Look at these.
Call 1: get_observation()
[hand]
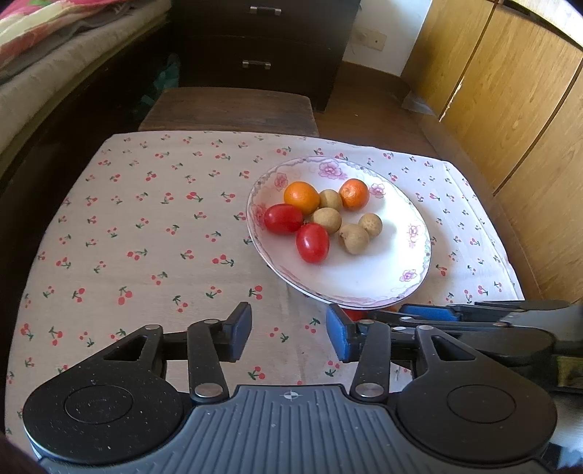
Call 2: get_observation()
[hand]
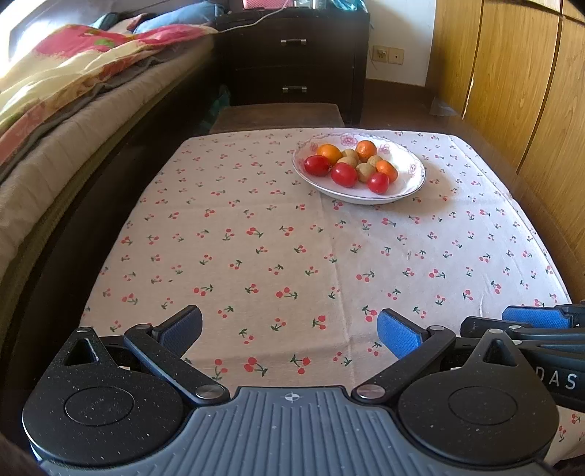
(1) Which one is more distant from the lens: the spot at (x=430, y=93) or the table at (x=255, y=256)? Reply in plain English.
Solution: Depth comparison of the spot at (x=430, y=93) and the table at (x=255, y=256): the farther is the spot at (x=430, y=93).
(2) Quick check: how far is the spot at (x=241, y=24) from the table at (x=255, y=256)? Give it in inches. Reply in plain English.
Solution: The table at (x=255, y=256) lies at a distance from the spot at (x=241, y=24) of about 36.1 in.
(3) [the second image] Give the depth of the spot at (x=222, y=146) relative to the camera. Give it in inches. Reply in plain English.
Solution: The camera sees the spot at (x=222, y=146) at a depth of 18.2 in.
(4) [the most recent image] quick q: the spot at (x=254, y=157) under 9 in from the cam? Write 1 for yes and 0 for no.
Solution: 0
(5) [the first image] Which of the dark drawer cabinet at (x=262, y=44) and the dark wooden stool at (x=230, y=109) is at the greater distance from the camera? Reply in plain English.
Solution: Seen from the camera, of the dark drawer cabinet at (x=262, y=44) and the dark wooden stool at (x=230, y=109) the further one is the dark drawer cabinet.
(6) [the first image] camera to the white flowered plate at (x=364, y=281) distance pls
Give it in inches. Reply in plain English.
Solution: From the look of it, the white flowered plate at (x=364, y=281) is 9.7 in from the camera.
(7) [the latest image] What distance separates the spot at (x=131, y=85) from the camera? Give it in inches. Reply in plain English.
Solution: The distance from the camera to the spot at (x=131, y=85) comes out to 14.0 in.
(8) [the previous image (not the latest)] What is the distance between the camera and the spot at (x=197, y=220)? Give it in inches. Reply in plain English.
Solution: Seen from the camera, the spot at (x=197, y=220) lies at a depth of 10.2 in.
